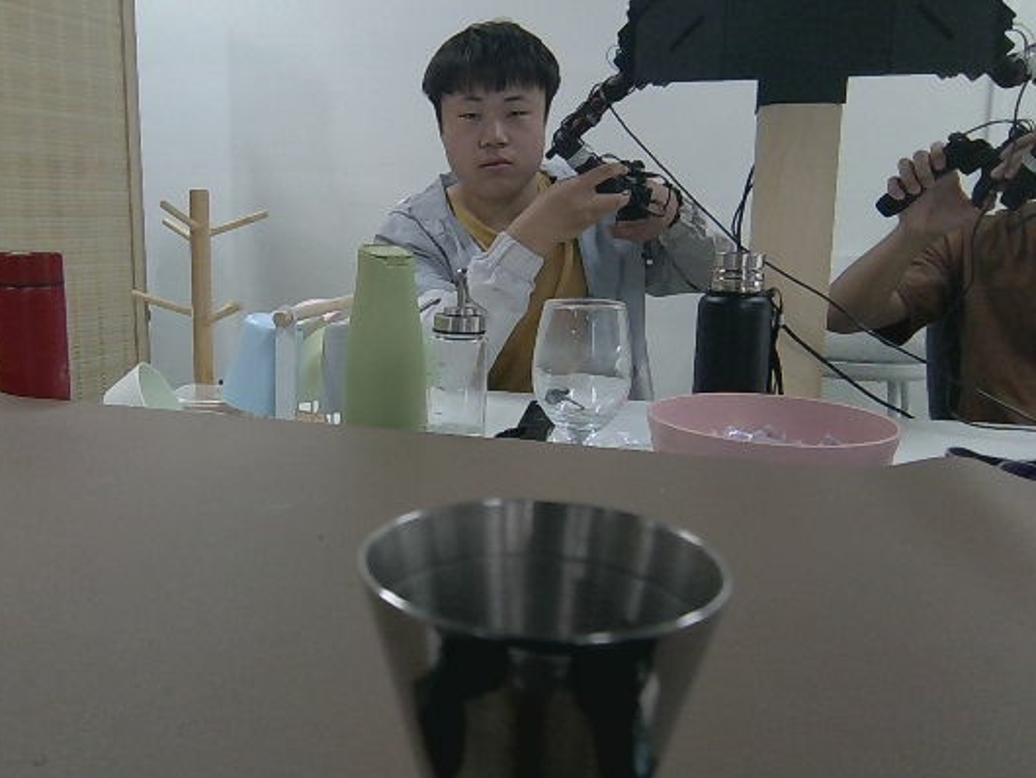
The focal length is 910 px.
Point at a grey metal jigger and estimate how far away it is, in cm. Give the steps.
Location: (517, 732)
Edges: (389, 664), (696, 664)
Apparent size = 696 - 389 = 307 px
True size ≈ 3.6 cm
Distance = focal length × true size / apparent size = 910 × 3.6 / 307 = 10.7 cm
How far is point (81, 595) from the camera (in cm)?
38.5
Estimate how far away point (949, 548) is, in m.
0.440
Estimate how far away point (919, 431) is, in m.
1.125
